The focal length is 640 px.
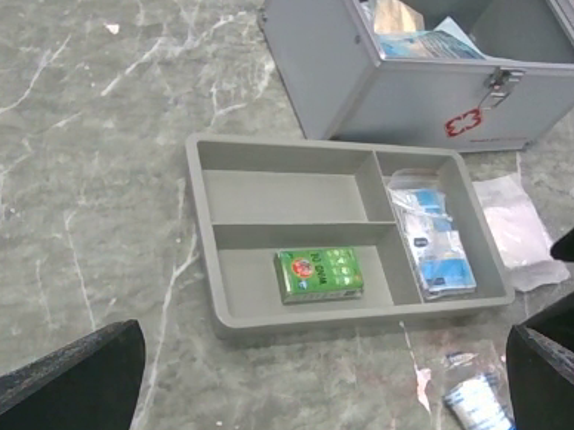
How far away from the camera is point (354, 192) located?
51.7cm

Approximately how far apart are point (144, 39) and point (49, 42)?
0.070 m

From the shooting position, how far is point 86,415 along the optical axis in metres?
0.119

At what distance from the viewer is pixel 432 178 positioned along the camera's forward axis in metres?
0.545

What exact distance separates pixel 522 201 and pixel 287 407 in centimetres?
30.8

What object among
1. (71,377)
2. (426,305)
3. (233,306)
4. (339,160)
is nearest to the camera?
(71,377)

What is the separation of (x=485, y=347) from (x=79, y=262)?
0.989 ft

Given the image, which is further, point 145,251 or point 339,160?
point 339,160

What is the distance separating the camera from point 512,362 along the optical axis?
13.8 centimetres

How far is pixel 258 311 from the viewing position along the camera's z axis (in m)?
0.430

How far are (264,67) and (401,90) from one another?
14.0cm

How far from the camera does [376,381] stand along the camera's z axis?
0.432m

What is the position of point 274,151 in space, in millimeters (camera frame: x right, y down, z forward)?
(-8, -46, 479)

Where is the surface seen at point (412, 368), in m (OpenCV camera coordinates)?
(0.090, 0.110, 0.446)

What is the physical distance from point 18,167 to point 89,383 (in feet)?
1.111

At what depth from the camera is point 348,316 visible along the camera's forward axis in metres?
0.424

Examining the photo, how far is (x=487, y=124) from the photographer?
554mm

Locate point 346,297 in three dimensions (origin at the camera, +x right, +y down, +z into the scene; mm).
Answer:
(44, 60, 455)

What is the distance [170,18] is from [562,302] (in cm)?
38.5

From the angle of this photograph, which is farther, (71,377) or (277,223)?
(277,223)

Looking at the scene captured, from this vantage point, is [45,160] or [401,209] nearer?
[45,160]

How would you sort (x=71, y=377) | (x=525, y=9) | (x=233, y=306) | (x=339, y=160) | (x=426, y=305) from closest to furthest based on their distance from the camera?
(x=71, y=377), (x=233, y=306), (x=426, y=305), (x=339, y=160), (x=525, y=9)

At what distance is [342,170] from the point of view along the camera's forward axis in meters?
0.515
